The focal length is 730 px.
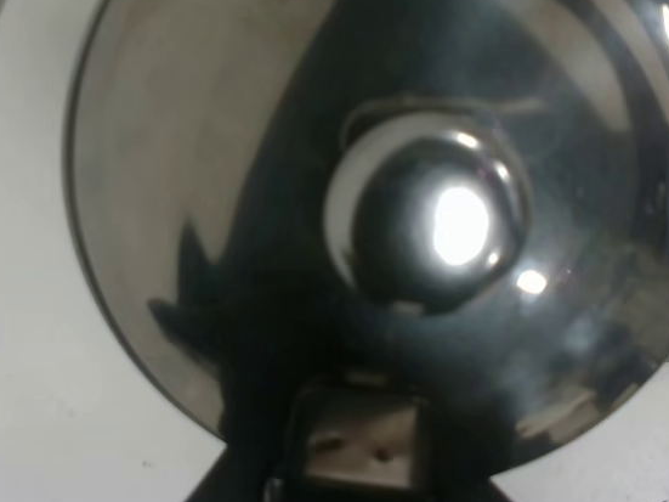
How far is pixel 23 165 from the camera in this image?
33.3 centimetres

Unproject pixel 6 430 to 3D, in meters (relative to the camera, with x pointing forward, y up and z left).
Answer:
(0.346, -0.084, 0.153)

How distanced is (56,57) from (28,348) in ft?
0.433

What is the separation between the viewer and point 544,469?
0.290 m

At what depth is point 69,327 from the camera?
33.4cm

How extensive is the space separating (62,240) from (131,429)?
0.091m

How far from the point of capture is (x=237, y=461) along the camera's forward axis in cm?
9.9

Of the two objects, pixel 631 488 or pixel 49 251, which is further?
pixel 49 251

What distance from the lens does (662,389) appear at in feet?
0.912

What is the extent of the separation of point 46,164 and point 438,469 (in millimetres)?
279

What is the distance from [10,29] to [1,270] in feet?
0.354

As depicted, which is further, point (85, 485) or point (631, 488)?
point (85, 485)

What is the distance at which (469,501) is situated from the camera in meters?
0.092

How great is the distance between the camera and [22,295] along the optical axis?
33.8 centimetres

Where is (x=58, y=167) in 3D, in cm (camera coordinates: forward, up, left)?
(32.9, 3.7, 12.3)

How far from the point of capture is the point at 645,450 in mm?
281

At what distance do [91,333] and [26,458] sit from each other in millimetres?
70

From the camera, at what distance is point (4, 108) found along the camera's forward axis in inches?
13.08

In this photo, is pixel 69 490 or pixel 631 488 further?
pixel 69 490

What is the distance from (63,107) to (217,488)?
27.1 cm

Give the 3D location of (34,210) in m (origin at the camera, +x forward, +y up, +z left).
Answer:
(0.333, 0.018, 0.136)
